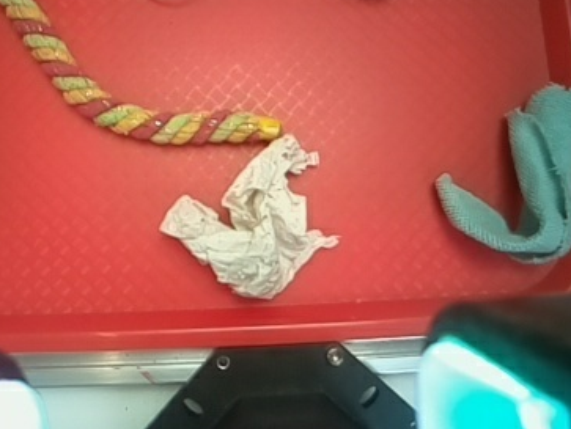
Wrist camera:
Operator: Compute the depth of point (265, 260) in camera coordinates. [m]
Robot: 0.300
Operator: In this picture, how far from the camera is the white tissue wad, in m?
Robot: 0.307
Operator: Estimate the real-world distance between the blue cloth at (530, 183) and point (304, 321). [m]
Robot: 0.158
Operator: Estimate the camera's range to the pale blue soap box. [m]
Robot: Not in frame
